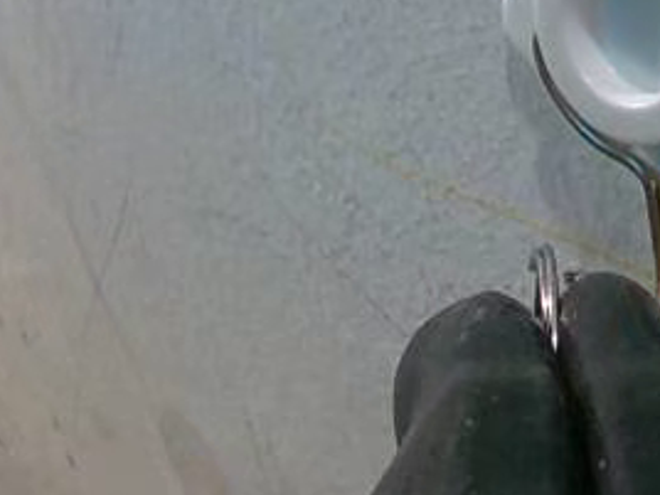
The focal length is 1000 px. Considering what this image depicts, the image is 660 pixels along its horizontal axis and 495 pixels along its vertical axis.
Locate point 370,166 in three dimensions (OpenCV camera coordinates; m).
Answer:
(0.008, -0.015, 0.191)

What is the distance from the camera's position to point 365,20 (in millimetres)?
174

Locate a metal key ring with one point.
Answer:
[547, 296]

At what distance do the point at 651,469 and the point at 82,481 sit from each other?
51.1 centimetres

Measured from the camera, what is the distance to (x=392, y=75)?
174 millimetres

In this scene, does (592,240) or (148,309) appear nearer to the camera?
(592,240)

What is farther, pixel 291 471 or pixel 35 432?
pixel 35 432

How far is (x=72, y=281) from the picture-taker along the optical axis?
0.400 meters

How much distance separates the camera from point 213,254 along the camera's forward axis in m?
0.271

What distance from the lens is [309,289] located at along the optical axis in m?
0.232

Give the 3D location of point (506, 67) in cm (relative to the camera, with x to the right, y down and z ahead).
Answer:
(2.6, -2.7, 14.8)

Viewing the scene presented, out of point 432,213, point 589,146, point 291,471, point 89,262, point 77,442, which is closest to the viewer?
point 589,146

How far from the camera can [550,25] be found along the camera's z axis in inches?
5.03

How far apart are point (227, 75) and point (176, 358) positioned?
5.29 inches

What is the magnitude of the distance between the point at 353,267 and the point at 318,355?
3.8cm

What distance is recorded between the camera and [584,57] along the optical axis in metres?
0.125

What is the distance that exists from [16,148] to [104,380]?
98mm

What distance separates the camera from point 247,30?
0.209 m
